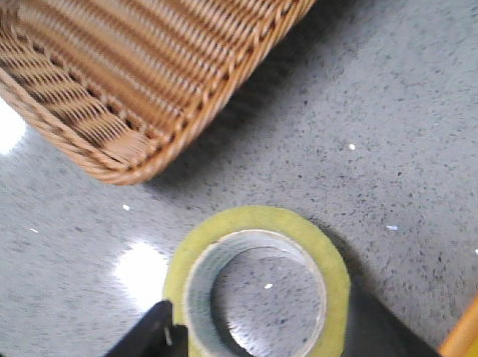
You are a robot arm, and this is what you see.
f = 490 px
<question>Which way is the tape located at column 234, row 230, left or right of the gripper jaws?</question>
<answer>left</answer>
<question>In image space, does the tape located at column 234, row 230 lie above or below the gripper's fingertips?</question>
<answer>above</answer>
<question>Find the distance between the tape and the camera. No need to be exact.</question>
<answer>29 centimeters</answer>
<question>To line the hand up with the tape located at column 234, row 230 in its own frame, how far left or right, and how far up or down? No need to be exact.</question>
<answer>1 centimeter left, 5 centimeters down</answer>
